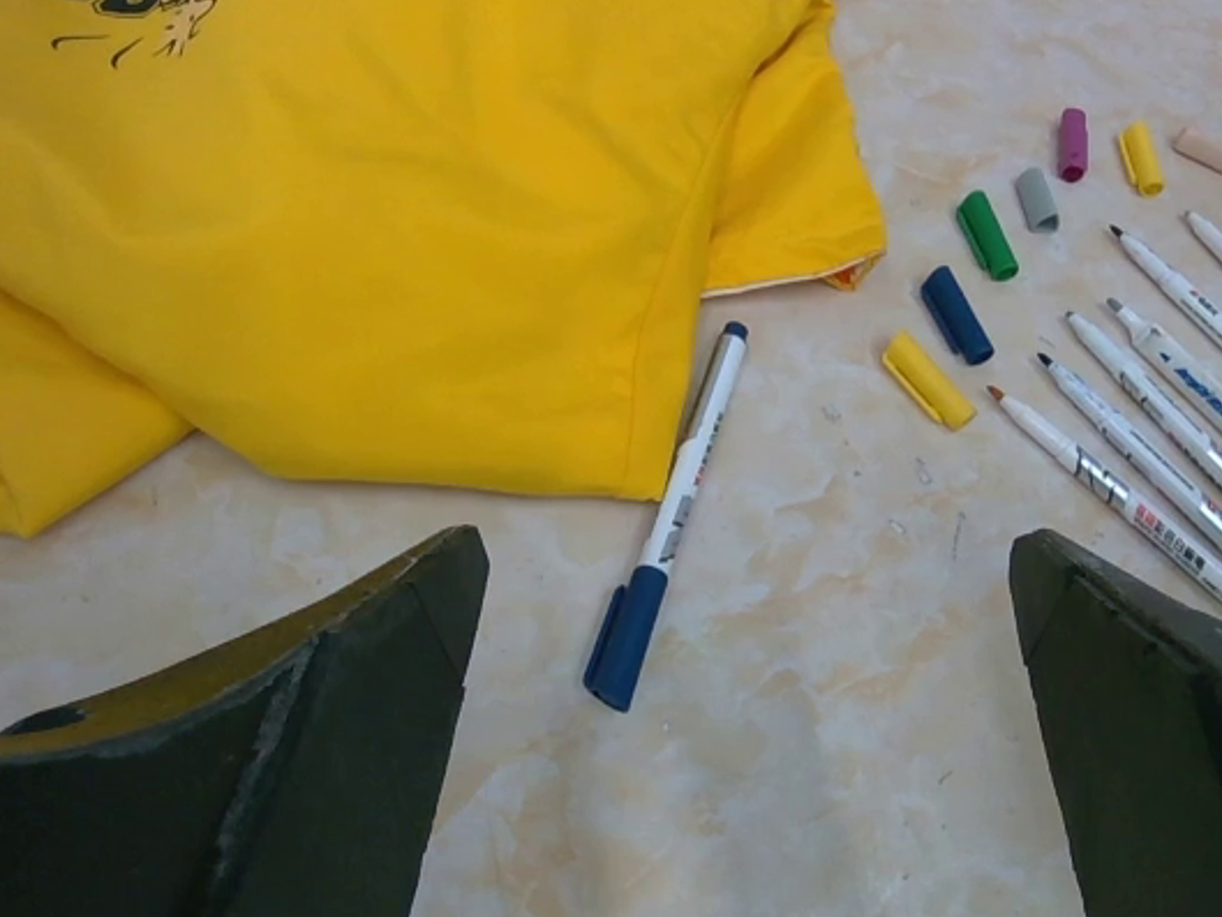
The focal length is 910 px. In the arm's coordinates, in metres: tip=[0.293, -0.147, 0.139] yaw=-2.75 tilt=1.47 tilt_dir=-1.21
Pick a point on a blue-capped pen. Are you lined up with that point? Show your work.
Blue-capped pen: pixel (680, 472)
Going straight down, the gripper lands at: (654, 754)
Error right in the picture: about 0.001 m
Error up in the picture: about 0.084 m
Picture right, in the arm's axes = (cos(yaw), sin(yaw)) = (cos(-2.75), sin(-2.75)) = (-0.924, -0.382)
Picture up, in the arm's axes = (-sin(yaw), cos(yaw)) = (0.382, -0.924)
Move = error right * picture right + error up * picture up = 0.001 * (-0.924, -0.382) + 0.084 * (0.382, -0.924) = (0.031, -0.078) m
New position = tip + move = (0.293, -0.147) + (0.031, -0.078) = (0.324, -0.225) m
Distance to move = sqrt(0.031^2 + (-0.078)^2) = 0.084 m
Lined up (within 0.02 m)? 0.084 >= 0.02, so no
